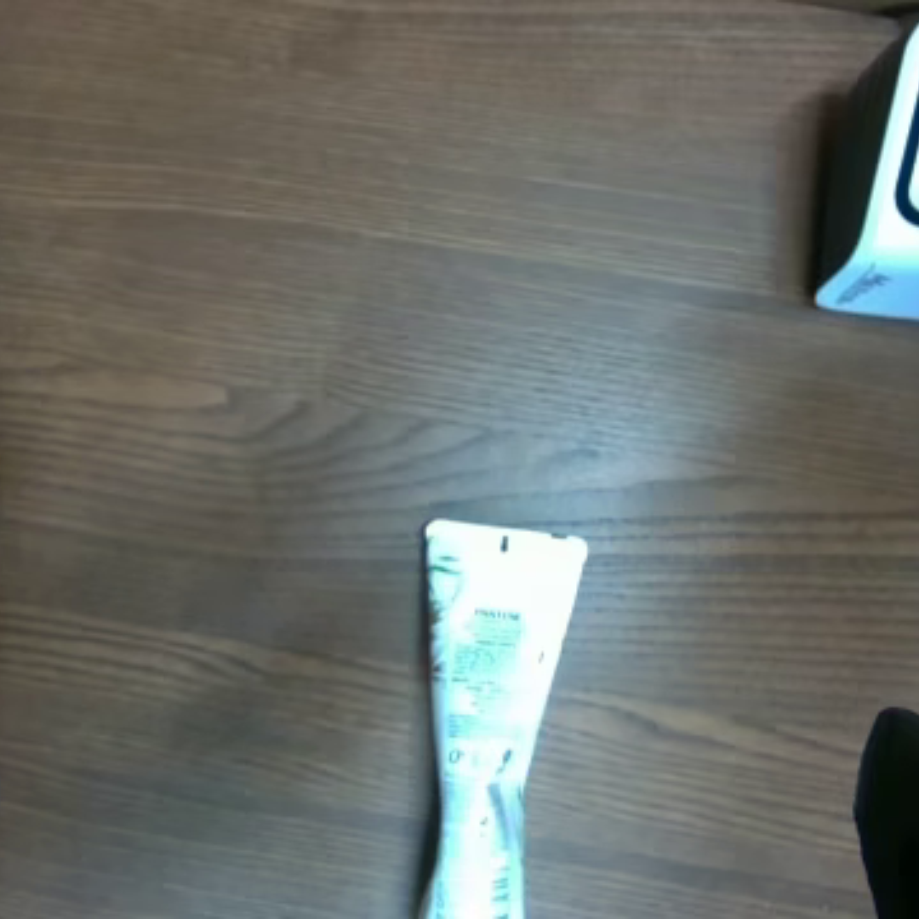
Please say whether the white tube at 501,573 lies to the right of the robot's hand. Yes.
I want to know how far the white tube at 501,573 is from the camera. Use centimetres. Roughly 39.2 cm.
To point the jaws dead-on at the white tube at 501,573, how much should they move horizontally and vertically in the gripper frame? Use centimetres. Right 4.2 cm, then down 14.7 cm.
